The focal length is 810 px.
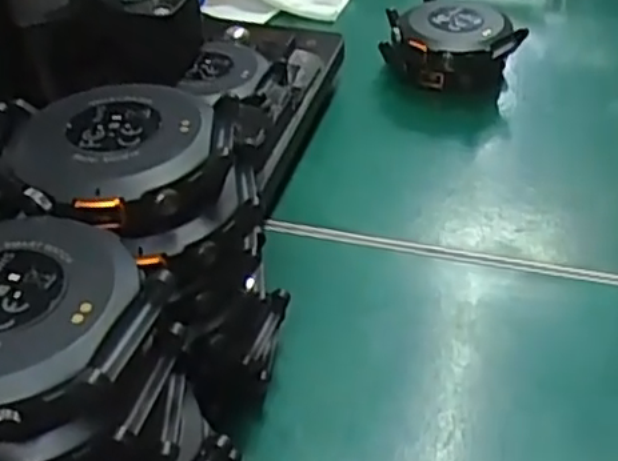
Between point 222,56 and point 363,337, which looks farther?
point 222,56

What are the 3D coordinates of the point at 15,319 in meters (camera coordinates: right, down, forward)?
(-0.051, 0.015, 0.141)

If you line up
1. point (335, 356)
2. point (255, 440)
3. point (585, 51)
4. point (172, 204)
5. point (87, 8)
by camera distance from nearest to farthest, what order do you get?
point (172, 204) → point (255, 440) → point (335, 356) → point (87, 8) → point (585, 51)

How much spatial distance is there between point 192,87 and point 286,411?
125 mm

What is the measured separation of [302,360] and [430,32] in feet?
0.534

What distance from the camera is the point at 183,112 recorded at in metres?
0.191

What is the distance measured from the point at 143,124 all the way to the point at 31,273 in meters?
0.051

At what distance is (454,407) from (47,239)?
12.2 centimetres

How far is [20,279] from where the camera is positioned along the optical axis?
0.488 ft

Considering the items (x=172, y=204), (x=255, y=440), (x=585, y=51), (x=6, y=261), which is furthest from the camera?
(x=585, y=51)

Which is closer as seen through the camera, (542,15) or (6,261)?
(6,261)

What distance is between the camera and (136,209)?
6.76 inches

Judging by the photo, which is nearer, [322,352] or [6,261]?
[6,261]

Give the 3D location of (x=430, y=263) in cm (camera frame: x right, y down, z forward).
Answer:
(4.0, 1.1, 26.5)

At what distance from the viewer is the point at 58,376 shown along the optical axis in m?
0.134

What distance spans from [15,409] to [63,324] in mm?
17

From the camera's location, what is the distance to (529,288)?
25.5cm

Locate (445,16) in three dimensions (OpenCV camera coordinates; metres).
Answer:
(0.058, -0.092, 0.347)

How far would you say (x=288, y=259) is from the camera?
271mm

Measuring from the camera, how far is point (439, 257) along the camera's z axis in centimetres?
26.7

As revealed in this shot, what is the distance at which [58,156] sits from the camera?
17.9 centimetres

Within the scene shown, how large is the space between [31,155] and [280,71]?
141 mm

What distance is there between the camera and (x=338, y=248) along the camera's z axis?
274 mm
